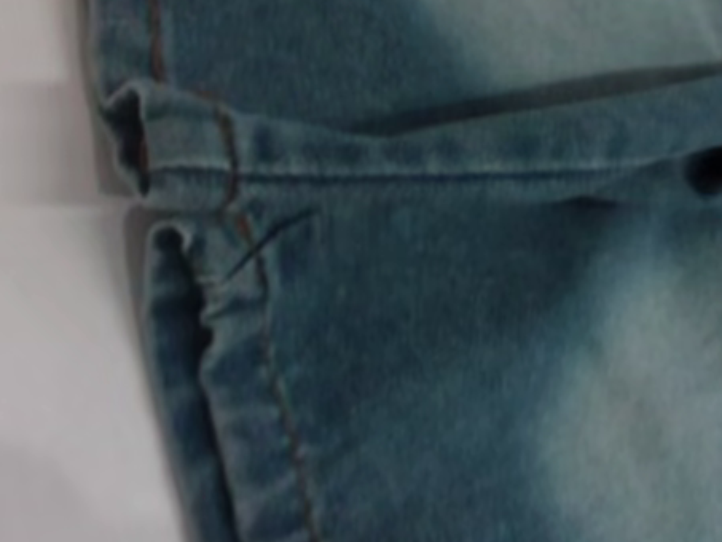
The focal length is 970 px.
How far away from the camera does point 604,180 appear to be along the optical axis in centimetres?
24.3

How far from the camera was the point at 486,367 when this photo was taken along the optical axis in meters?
0.24

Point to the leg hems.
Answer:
(192, 174)

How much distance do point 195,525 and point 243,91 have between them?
0.09 m

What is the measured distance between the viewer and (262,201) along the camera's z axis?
192 mm

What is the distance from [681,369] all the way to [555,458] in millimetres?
63

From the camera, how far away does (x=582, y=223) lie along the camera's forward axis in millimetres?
273

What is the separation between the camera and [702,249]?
0.31m

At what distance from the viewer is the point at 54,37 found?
0.629 feet

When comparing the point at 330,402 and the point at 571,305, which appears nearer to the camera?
the point at 330,402

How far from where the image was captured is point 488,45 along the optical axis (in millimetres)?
264

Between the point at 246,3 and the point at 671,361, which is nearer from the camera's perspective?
the point at 246,3

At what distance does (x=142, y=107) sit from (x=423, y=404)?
93 mm

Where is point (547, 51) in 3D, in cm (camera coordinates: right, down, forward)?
(5.4, -6.3, 27.9)

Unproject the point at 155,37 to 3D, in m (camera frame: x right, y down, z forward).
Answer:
(-0.042, -0.048, 0.201)

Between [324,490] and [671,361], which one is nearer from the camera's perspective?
[324,490]

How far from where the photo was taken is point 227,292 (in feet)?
0.63

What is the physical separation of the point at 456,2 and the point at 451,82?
0.076 ft
